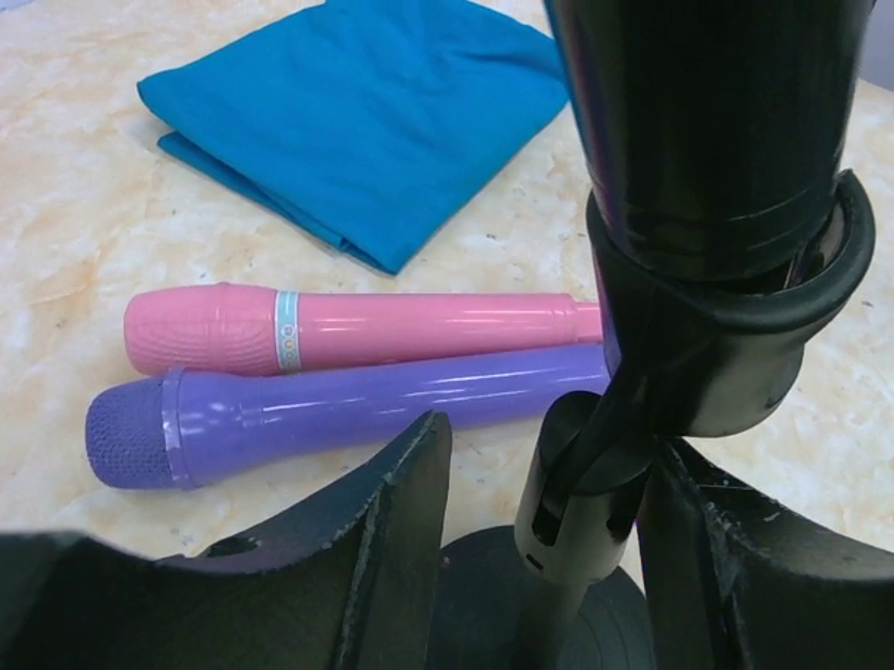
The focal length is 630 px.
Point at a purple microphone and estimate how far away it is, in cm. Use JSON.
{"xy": [183, 428], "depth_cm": 23.3}
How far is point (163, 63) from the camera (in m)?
0.436
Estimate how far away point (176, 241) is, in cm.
34.3
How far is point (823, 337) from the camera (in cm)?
36.6
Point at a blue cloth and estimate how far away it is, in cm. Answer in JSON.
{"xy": [359, 112], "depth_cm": 40.2}
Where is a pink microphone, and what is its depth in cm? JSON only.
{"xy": [231, 327], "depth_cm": 26.8}
